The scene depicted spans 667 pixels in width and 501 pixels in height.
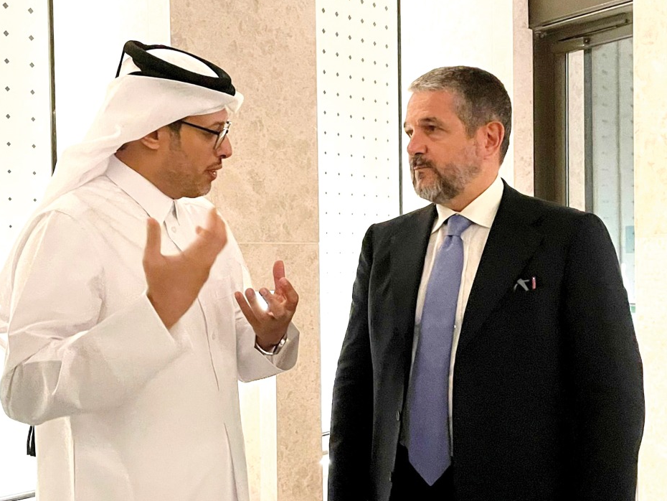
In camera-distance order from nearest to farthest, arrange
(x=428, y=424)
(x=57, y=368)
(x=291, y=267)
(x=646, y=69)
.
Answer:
(x=57, y=368) < (x=428, y=424) < (x=646, y=69) < (x=291, y=267)

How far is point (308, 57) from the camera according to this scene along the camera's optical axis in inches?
189

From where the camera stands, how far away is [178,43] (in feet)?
13.8

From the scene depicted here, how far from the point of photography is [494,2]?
18.4ft

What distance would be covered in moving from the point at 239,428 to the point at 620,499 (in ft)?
2.94

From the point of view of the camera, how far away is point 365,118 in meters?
6.04

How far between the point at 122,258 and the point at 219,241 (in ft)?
1.10

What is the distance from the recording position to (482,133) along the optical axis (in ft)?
7.41

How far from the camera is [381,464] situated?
6.96ft

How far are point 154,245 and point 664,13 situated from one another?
310 centimetres

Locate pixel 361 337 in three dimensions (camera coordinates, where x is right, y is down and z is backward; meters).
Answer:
(0.08, 0.24, -2.34)

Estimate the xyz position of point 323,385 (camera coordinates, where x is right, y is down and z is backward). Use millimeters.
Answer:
(-67, 934, -5910)

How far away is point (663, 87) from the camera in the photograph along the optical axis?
154 inches

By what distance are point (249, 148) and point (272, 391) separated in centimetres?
134

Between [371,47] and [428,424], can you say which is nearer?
[428,424]

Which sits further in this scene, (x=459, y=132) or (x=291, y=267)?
(x=291, y=267)

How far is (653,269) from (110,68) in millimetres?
2884

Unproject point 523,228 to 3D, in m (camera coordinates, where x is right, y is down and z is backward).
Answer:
(0.47, -0.05, -2.13)

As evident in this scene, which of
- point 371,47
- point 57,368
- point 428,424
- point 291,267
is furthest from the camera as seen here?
point 371,47

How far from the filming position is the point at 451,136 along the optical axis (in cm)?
223

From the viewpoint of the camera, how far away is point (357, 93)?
597 centimetres

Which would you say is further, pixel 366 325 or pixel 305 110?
pixel 305 110

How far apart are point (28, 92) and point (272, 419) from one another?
7.13 ft
